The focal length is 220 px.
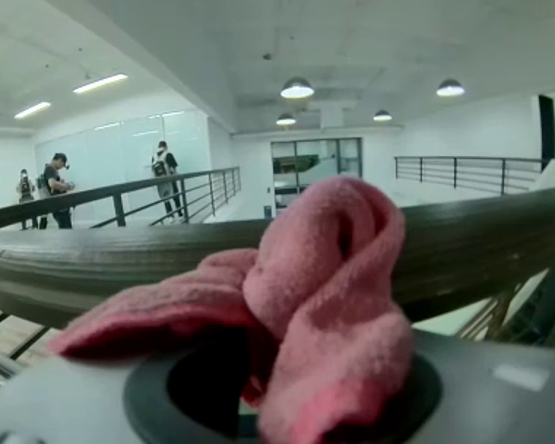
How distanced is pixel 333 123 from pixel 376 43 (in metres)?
2.35

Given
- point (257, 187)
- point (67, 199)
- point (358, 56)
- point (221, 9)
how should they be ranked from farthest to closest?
1. point (257, 187)
2. point (358, 56)
3. point (221, 9)
4. point (67, 199)

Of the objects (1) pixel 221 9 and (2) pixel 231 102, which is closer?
(1) pixel 221 9

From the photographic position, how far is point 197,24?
7.765ft

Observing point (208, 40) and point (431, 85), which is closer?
point (208, 40)

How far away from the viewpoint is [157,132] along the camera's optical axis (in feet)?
13.64

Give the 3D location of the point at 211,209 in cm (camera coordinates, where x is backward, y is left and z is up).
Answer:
(-405.2, 126.3, 22.8)

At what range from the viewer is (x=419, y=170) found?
619.7 centimetres

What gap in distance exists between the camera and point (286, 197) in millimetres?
8059

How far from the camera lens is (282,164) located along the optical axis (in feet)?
25.38

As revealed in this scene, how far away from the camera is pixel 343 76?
16.837ft

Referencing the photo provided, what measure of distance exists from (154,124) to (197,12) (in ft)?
8.51

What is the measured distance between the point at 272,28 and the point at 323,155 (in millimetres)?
5137

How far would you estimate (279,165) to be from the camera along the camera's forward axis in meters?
7.74

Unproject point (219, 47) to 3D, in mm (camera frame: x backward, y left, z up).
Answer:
(-3475, 1139, 3443)

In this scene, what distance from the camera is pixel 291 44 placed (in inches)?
143.84

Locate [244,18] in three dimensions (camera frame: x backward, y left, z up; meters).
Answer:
(-2.737, 0.534, 3.381)

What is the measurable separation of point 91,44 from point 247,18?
290.9 cm

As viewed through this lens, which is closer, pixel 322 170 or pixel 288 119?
pixel 288 119

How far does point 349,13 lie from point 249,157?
207.72 inches

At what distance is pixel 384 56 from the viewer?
398.0cm

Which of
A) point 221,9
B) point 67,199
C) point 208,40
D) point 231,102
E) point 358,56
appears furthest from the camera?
point 231,102

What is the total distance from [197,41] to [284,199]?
601.2 cm
